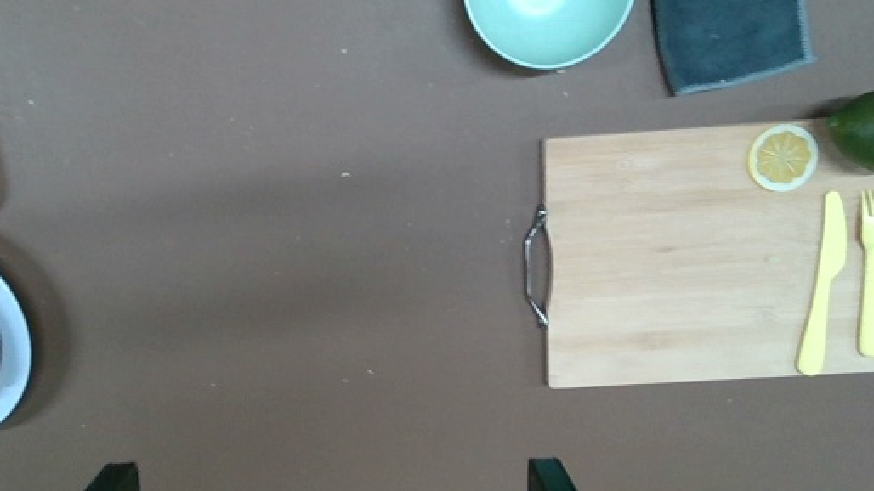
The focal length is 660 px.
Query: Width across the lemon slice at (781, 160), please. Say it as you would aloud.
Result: Six centimetres
